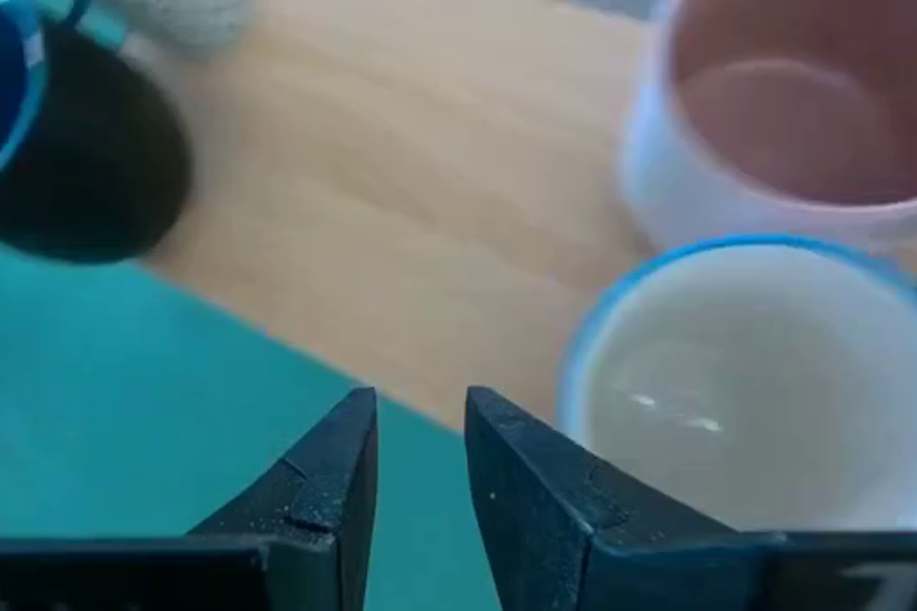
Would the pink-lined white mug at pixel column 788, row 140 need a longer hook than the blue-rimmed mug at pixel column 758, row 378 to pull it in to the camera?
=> Yes
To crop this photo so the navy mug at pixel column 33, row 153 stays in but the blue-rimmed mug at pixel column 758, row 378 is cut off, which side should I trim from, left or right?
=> Right
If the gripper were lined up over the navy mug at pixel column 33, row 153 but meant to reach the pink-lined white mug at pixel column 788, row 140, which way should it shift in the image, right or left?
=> Right
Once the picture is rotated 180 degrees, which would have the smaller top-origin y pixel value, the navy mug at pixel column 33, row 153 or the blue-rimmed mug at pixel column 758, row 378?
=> The blue-rimmed mug
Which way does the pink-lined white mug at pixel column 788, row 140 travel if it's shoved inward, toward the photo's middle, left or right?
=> Left
